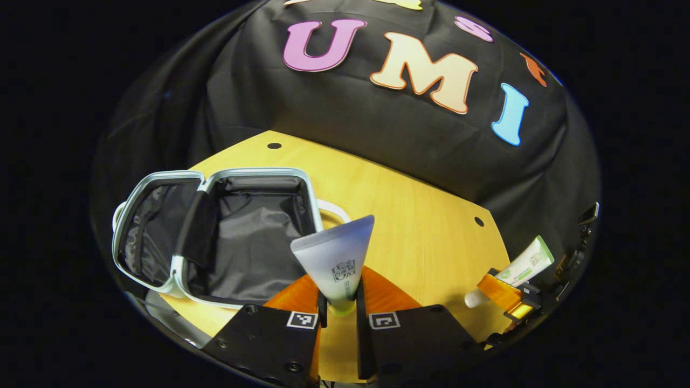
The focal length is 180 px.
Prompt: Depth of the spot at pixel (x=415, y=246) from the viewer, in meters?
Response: 0.359

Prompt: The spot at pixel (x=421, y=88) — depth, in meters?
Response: 0.392

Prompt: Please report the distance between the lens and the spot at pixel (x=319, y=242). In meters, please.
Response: 0.067

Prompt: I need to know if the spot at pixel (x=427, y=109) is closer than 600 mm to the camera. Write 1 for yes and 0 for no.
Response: 1

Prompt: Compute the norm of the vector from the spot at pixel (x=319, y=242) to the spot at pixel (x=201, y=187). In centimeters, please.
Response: 33.2

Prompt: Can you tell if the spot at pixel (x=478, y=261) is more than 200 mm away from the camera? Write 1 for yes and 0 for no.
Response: 1

